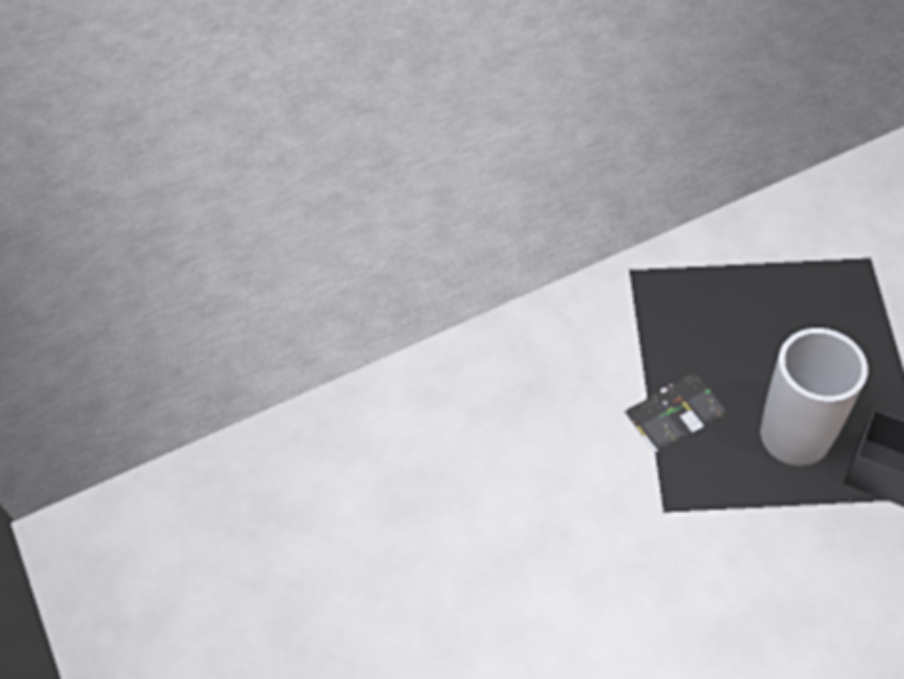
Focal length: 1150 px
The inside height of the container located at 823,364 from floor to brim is 119 mm.
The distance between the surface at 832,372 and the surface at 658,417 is 170 mm.
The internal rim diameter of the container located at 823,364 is 67 mm.
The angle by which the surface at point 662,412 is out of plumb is 90°.
